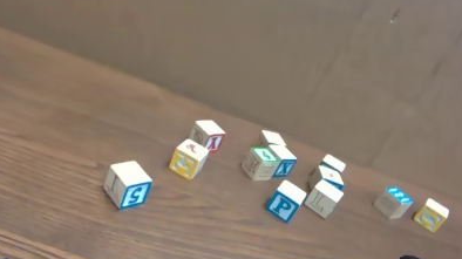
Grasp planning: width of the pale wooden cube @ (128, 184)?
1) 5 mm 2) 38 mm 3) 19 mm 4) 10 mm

2) 38 mm

